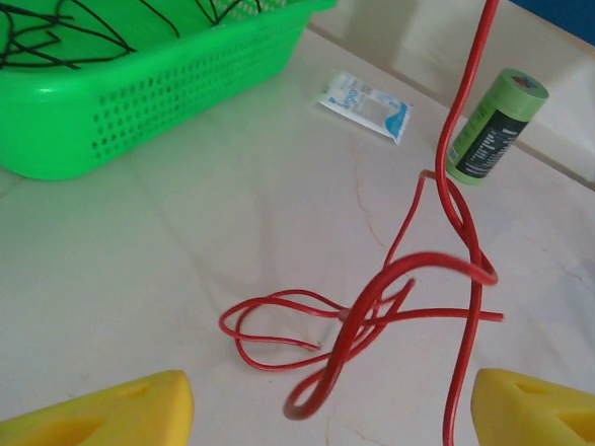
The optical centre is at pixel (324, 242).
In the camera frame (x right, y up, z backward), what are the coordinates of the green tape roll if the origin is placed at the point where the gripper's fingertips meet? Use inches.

(6.3, 5.6, -11.0)

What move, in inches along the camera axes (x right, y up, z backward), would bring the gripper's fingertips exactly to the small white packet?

(1.7, 7.4, -13.9)

